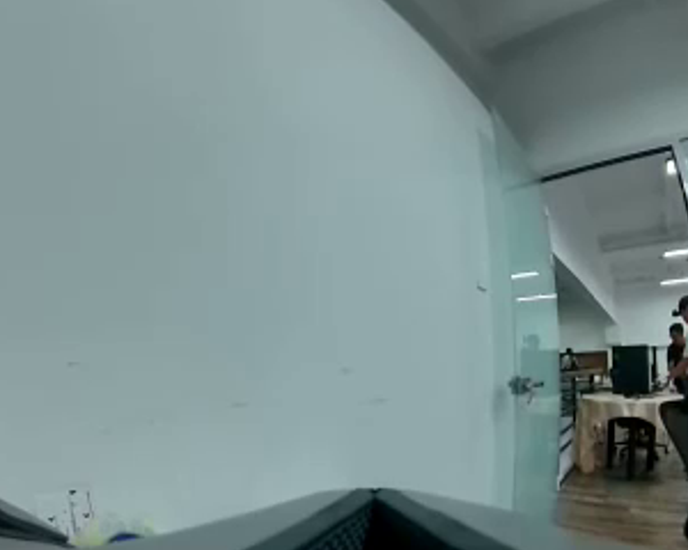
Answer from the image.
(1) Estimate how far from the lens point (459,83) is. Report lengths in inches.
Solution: The camera is separated from point (459,83) by 59.6 in.
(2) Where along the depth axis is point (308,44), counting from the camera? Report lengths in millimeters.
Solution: Point (308,44) has a depth from the camera of 870 mm.
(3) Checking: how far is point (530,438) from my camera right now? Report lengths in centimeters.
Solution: The distance between the lens and point (530,438) is 119.9 cm.
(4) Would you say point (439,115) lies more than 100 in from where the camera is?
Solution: nope
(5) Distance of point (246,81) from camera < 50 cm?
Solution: nope
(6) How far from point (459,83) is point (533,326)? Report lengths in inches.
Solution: As the crow flies, point (533,326) to point (459,83) is 47.0 in.
